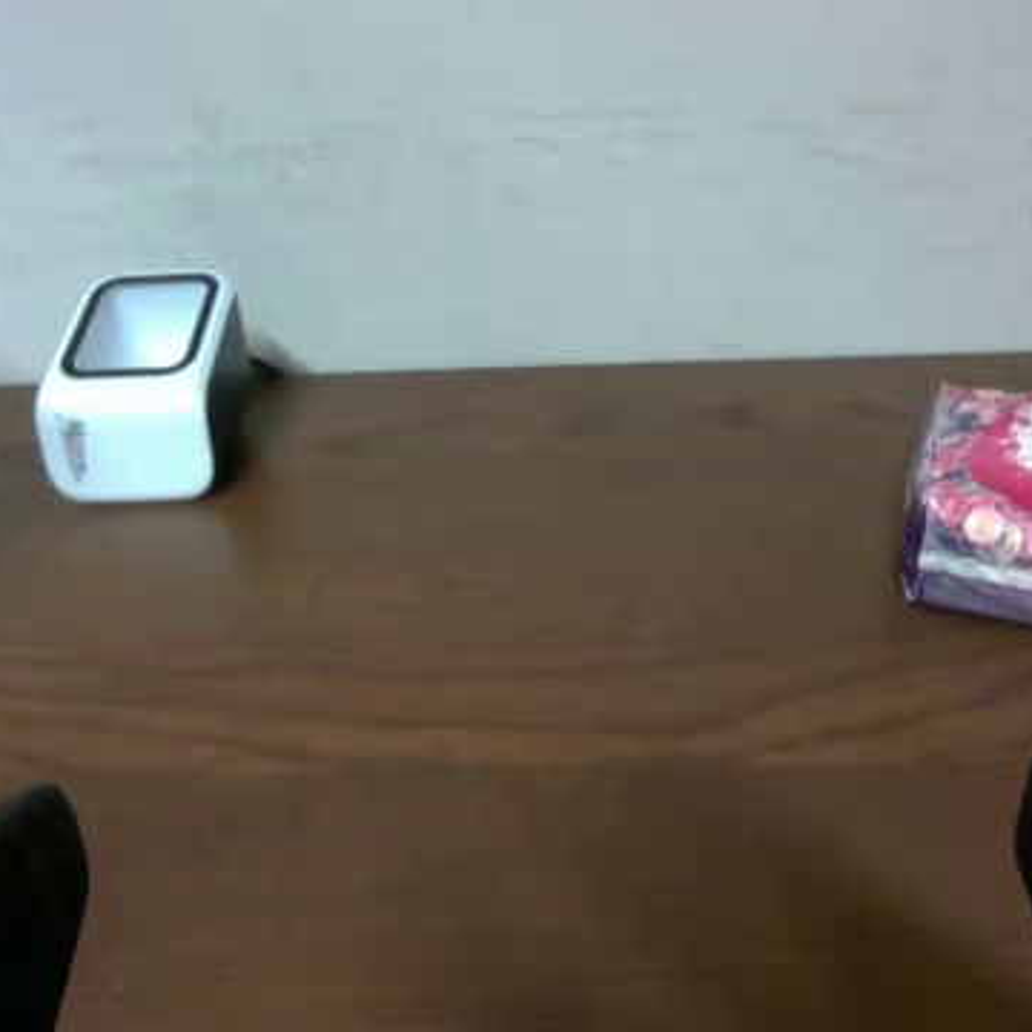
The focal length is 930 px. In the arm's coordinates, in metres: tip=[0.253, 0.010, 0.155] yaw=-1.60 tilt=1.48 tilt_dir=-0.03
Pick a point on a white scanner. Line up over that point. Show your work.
White scanner: pixel (141, 388)
Spot straight below the gripper: below the picture
Offset right in the picture ~ -0.191 m
Offset up in the picture ~ 0.354 m
Picture right, in the arm's axes = (cos(yaw), sin(yaw)) = (cos(-1.60), sin(-1.60)) = (-0.029, -1.000)
Picture up, in the arm's axes = (-sin(yaw), cos(yaw)) = (1.000, -0.029)
Move = offset right * picture right + offset up * picture up = -0.191 * (-0.029, -1.000) + 0.354 * (1.000, -0.029) = (0.360, 0.181) m
Target = tip + move = (0.253, 0.010) + (0.360, 0.181) = (0.613, 0.191) m
Length of the move = sqrt(0.360**2 + 0.181**2) = 0.403 m
Lined up before moving (within 0.02 m)? 0.403 >= 0.02, so no
